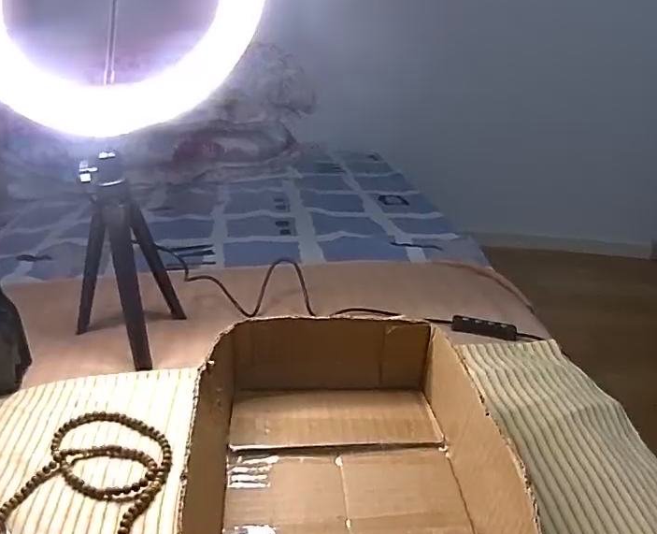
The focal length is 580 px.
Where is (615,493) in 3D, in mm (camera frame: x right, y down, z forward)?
(207, 149, 350)

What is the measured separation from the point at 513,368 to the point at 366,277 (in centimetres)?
25.7

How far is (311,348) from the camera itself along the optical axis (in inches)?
17.58

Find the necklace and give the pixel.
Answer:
(118,468)

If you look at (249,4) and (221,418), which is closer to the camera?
(221,418)

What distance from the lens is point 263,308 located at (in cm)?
62.3

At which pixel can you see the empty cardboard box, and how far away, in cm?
[361,486], 35.1 cm

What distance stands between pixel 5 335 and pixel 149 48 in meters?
0.277

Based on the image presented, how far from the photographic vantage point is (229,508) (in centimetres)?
32.6

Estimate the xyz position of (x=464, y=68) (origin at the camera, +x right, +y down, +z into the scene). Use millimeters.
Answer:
(424, -642, 1726)

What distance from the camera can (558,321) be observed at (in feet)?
4.665

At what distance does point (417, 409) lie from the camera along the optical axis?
1.414 ft

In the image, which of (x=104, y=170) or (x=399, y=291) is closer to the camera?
(x=104, y=170)

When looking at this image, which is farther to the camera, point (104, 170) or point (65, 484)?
point (104, 170)

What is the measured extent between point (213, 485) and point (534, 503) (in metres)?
0.183

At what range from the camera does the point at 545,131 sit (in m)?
1.816

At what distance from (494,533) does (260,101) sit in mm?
1089

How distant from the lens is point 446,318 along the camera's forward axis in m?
0.613

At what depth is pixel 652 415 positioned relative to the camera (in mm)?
1025
